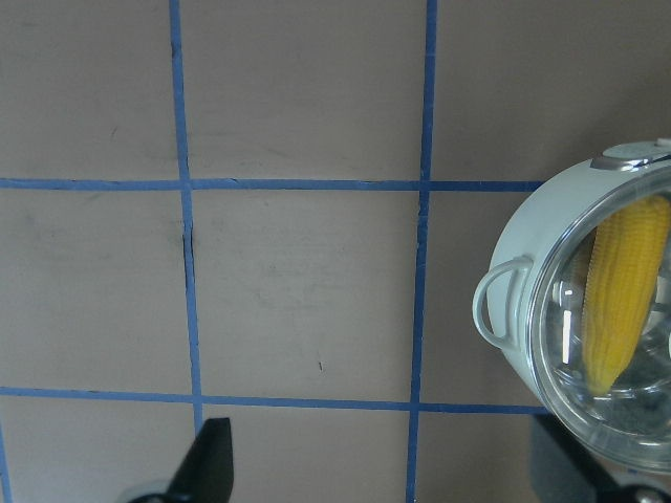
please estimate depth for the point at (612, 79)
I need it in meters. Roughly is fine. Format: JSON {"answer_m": 0.45}
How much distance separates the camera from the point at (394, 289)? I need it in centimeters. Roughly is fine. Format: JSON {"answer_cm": 50}
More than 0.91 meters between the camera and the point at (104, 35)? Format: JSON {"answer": false}
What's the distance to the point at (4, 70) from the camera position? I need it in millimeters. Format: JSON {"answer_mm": 482}
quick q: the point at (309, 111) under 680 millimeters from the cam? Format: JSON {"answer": true}
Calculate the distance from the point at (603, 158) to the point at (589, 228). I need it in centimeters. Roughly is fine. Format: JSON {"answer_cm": 8}
